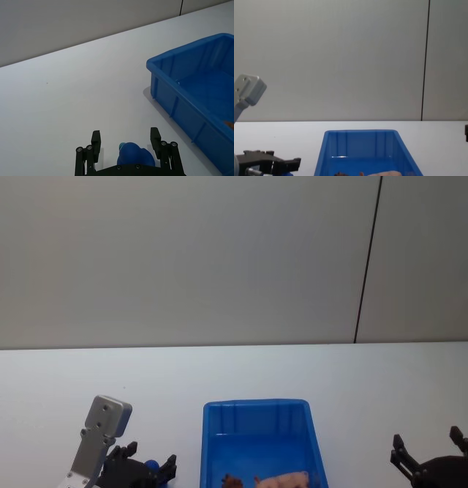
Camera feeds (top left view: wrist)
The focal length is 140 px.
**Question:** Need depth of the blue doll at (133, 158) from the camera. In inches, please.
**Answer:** 5.7 in

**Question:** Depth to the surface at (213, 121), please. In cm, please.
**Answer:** 14.2 cm

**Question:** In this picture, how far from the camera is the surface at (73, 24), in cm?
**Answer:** 39.4 cm

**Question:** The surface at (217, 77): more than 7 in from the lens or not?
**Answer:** Yes

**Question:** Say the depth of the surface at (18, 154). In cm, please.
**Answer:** 19.8 cm

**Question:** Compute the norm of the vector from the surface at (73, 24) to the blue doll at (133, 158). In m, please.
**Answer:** 0.375 m

